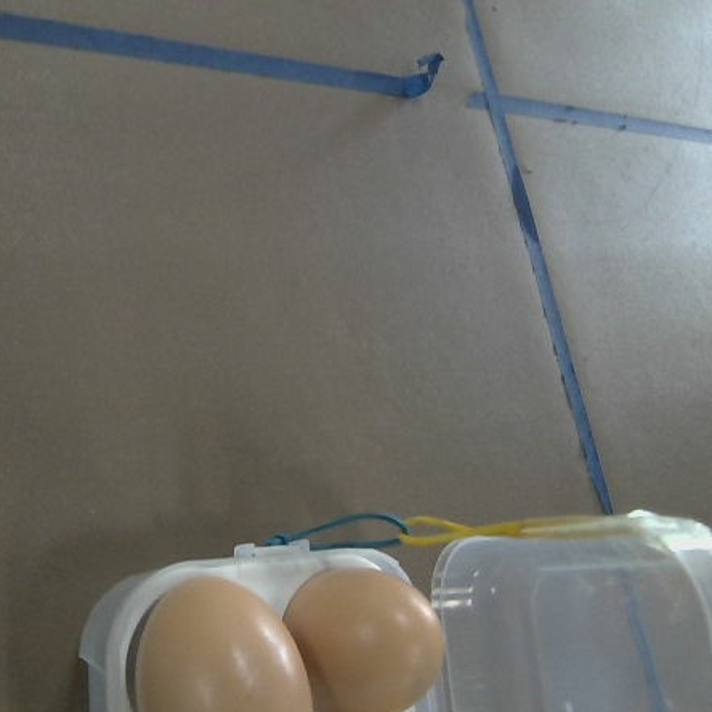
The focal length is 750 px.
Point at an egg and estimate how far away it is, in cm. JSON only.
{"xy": [223, 688], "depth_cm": 17.5}
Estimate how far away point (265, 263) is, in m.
0.286
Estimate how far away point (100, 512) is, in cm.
23.1
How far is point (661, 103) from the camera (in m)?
0.476
